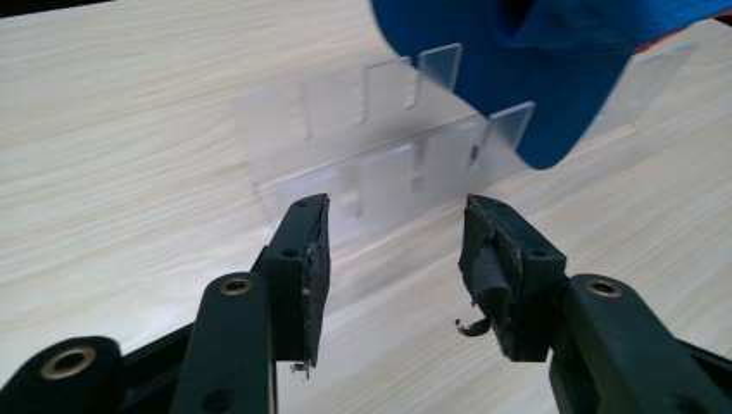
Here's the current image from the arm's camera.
[request] Need depth of the rack at pixel <363, 164> from the camera. In cm, please. Just the number.
[reply] 16.5
